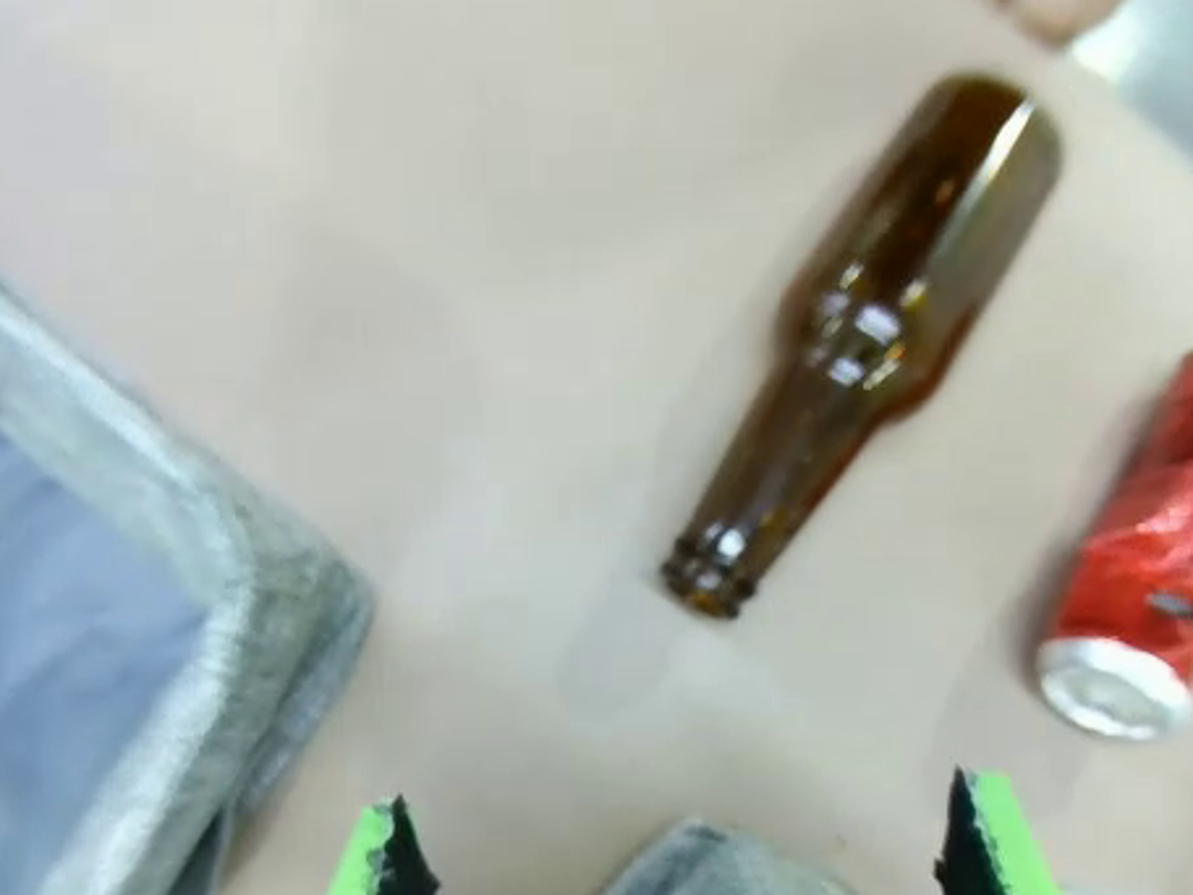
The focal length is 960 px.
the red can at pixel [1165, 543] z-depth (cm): 25.9
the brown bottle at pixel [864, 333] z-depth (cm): 25.1
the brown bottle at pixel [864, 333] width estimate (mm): 45
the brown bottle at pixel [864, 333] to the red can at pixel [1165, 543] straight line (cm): 11.1
